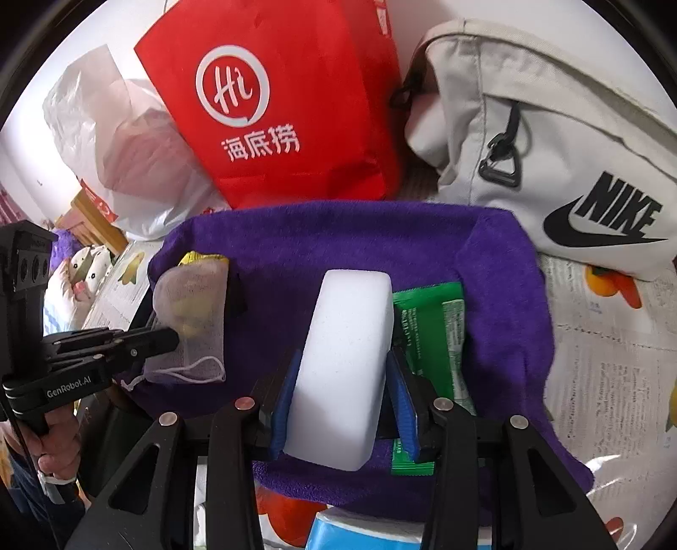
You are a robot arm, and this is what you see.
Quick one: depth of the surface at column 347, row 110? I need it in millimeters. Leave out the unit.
161

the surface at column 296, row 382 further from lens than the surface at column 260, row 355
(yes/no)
No.

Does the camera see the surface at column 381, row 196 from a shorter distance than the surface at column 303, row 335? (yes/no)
No.

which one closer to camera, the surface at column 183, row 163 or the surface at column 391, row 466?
surface at column 391, row 466

